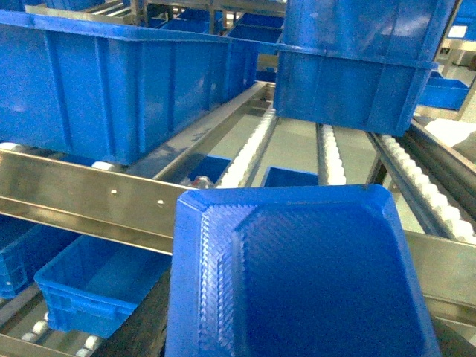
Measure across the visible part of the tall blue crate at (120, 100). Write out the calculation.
Actual size ≈ 16.7 cm
Edges: (113, 161), (129, 26)
Apparent size = √((129 − 113)² + (161 − 26)²) = 136 px
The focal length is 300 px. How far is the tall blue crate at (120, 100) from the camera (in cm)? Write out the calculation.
Depth = focal length × actual size ÷ apparent size = 300 × 16.7 ÷ 136 = 36.8 cm
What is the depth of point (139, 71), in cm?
35.7
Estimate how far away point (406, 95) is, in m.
0.684
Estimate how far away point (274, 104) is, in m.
0.784
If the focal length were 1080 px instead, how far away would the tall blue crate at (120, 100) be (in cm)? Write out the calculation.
Depth = focal length × actual size ÷ apparent size = 1080 × 16.7 ÷ 136 = 132.6 cm
